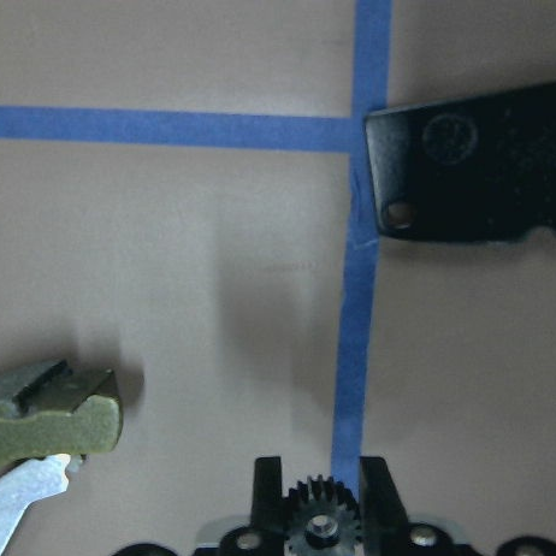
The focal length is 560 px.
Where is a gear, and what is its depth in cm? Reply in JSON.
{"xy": [323, 508], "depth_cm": 14.1}
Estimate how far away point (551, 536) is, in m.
0.191
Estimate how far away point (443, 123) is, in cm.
15.1
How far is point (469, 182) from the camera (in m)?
0.154
